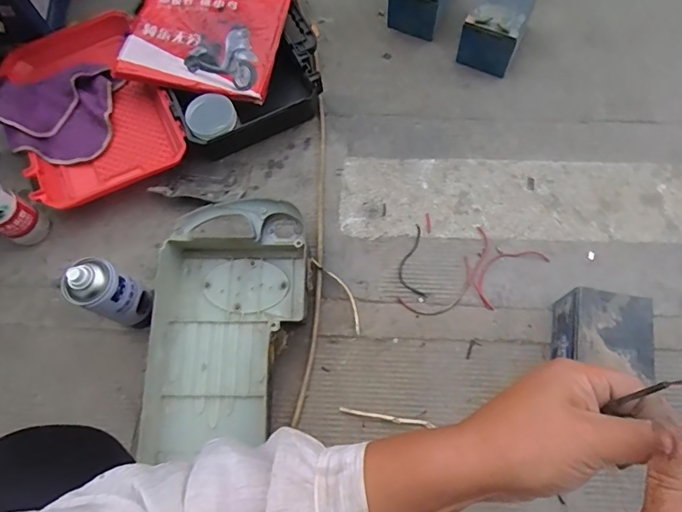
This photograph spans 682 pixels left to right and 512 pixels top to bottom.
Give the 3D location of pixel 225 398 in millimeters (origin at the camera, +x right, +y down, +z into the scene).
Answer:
(-165, 203, 686)

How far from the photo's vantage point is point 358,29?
94.4 cm

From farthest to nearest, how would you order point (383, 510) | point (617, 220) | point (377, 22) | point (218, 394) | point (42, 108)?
point (377, 22)
point (42, 108)
point (617, 220)
point (218, 394)
point (383, 510)

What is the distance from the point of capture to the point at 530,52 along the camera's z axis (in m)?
0.892

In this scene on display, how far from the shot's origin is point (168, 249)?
707mm

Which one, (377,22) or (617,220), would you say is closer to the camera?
(617,220)

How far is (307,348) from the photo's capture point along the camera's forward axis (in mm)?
714

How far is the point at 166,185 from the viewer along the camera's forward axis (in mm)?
820

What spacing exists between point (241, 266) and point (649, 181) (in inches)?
27.84

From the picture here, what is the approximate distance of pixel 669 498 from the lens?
0.219 meters

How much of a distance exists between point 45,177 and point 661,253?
1.036 metres

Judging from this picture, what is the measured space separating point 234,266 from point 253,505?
0.483 m

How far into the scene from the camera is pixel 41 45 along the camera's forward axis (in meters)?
0.901

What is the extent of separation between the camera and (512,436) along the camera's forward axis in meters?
0.252

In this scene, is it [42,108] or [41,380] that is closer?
[41,380]

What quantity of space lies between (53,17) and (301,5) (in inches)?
21.65

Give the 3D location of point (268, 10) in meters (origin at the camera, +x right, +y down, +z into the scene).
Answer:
(-0.133, -0.451, 0.847)

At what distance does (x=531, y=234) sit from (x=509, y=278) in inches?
3.39

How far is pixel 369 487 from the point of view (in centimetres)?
28.2

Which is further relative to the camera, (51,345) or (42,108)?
(42,108)

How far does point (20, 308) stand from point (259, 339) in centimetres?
41.3

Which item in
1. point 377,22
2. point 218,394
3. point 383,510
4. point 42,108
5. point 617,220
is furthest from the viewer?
point 377,22

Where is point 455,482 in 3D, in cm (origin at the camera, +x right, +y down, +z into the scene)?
(6.4, 12.7, 26.6)
